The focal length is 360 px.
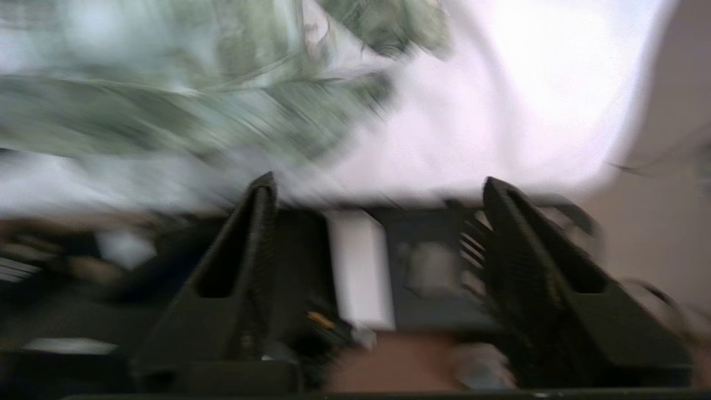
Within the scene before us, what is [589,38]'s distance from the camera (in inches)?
10.43

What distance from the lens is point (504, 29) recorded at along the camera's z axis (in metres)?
0.275

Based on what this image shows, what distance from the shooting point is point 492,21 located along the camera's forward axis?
27.5 centimetres

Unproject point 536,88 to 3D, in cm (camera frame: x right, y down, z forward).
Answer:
(14.6, -9.2, 28.9)

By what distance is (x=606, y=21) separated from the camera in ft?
0.841

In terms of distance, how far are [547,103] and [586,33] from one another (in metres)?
0.055

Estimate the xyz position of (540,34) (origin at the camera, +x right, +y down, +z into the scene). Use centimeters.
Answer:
(14.0, -12.7, 27.1)

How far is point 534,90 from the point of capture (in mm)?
290

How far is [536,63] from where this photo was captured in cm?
28.1

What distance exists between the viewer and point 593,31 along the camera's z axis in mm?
262

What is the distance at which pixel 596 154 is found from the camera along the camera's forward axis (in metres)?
0.308

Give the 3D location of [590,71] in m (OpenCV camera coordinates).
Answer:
(0.182, -0.101, 0.276)

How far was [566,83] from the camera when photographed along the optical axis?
0.283m
